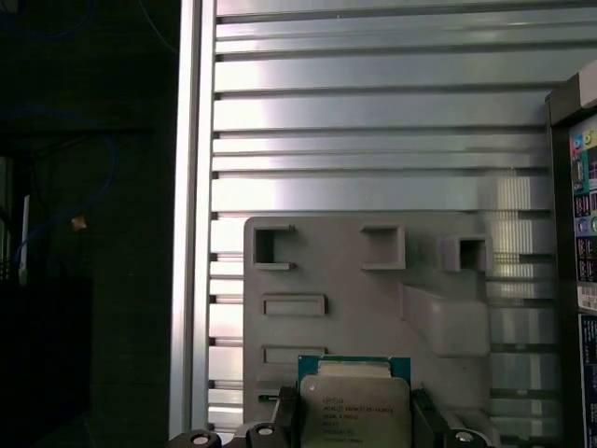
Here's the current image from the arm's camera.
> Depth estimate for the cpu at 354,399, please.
12.8 centimeters.
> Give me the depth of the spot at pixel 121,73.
124.4 centimeters.
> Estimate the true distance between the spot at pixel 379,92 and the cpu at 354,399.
29.7 centimeters.
